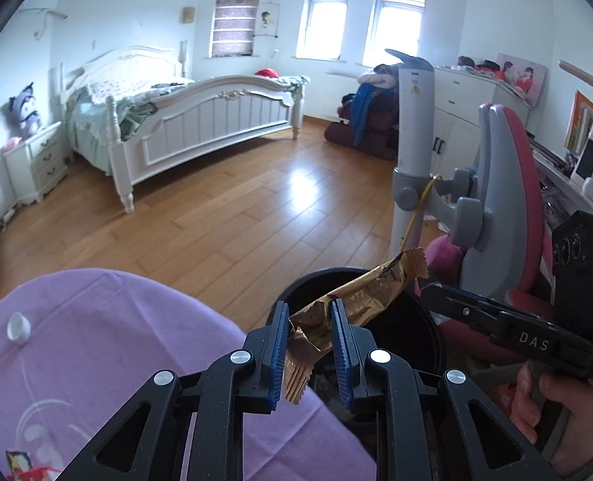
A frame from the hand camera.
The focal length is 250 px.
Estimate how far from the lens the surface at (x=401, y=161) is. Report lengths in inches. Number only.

19.5

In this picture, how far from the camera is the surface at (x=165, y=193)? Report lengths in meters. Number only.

1.443

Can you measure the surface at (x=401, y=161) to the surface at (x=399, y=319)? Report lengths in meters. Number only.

0.331

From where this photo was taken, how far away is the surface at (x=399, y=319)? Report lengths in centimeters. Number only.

41.0

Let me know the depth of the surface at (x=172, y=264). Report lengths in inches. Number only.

38.8

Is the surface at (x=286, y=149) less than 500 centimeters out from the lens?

Yep

